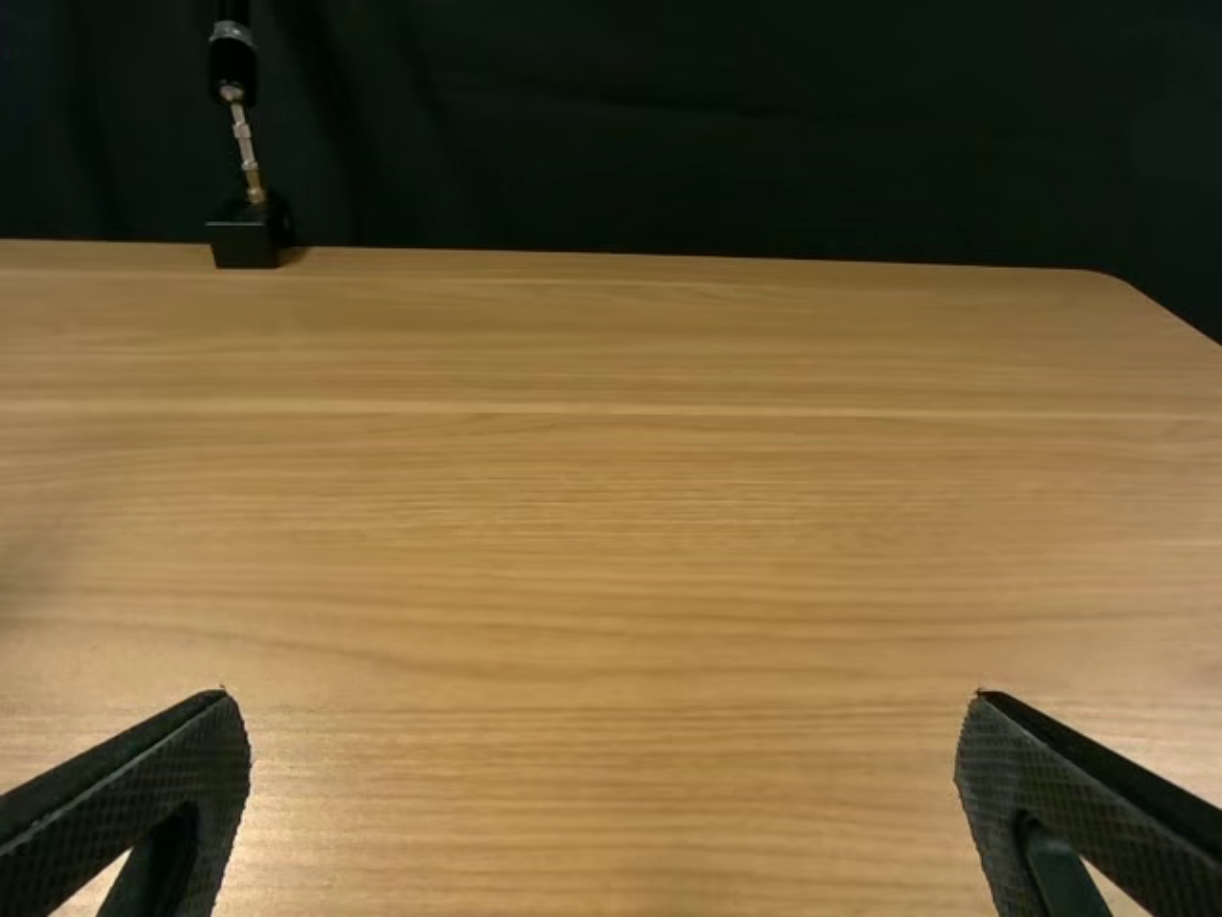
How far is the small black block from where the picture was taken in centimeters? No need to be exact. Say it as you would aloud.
fifty-four centimetres
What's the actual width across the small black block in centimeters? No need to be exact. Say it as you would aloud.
six centimetres
